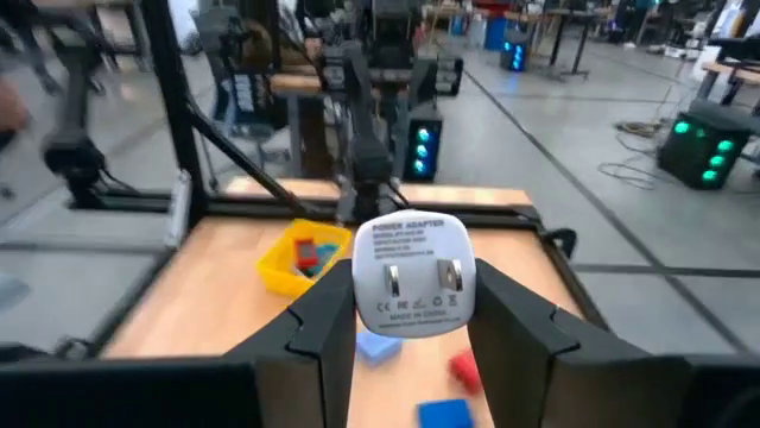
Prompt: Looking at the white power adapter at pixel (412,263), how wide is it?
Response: 3.0 centimeters

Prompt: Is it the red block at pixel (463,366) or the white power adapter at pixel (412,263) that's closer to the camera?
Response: the white power adapter

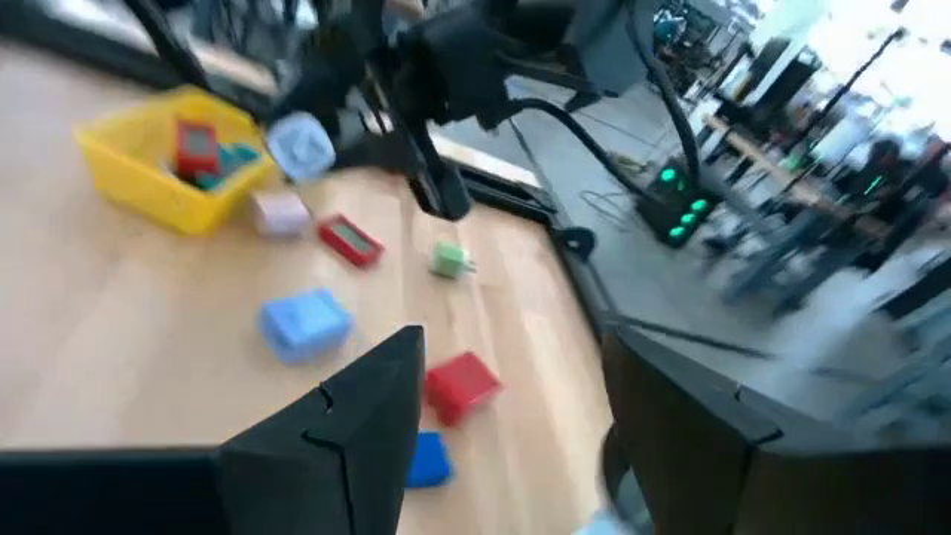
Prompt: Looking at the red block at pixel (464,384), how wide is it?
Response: 5.7 centimeters

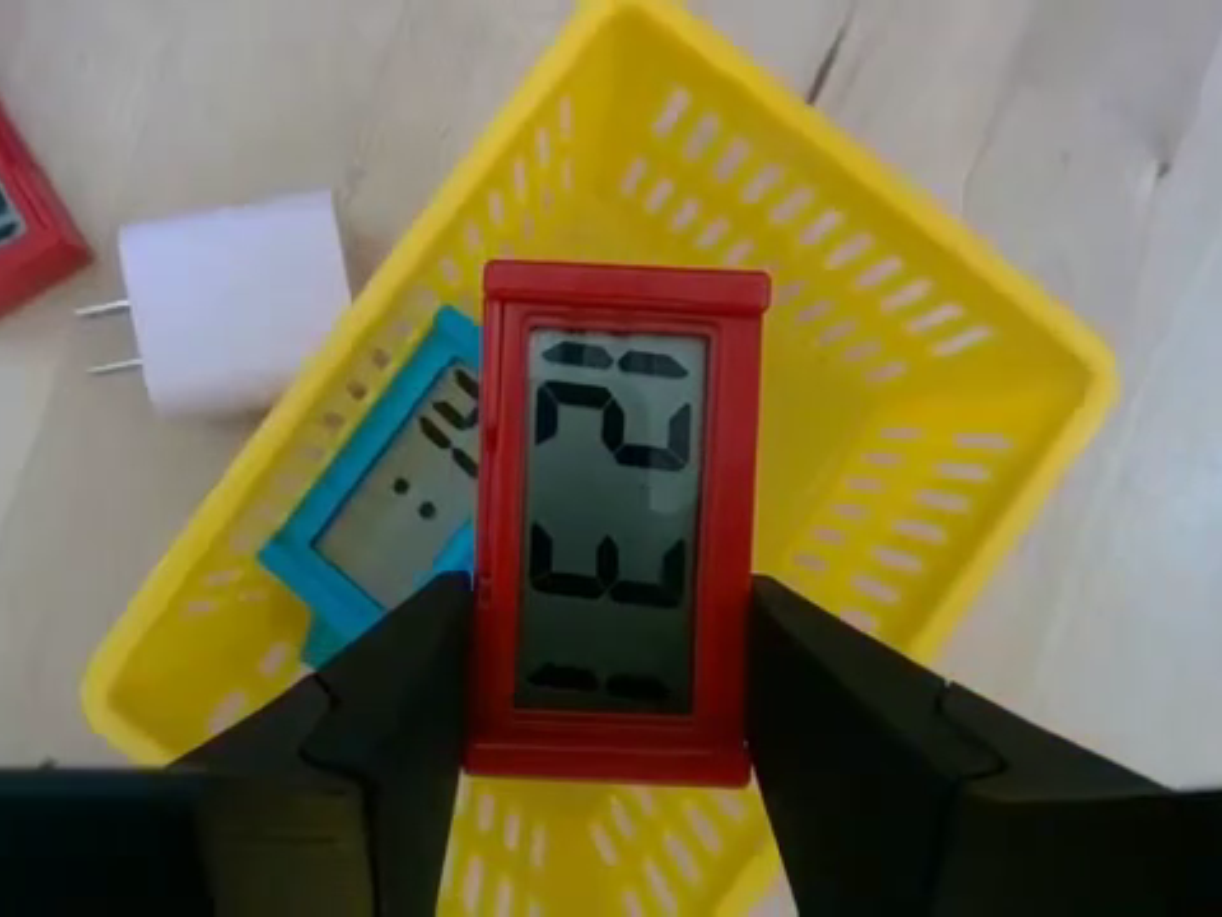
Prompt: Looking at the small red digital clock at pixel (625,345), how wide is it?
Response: 3.3 centimeters

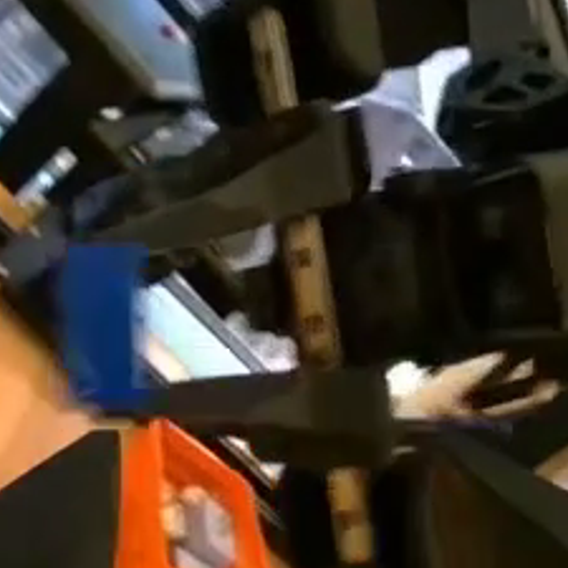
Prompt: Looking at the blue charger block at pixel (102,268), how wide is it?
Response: 1.7 centimeters

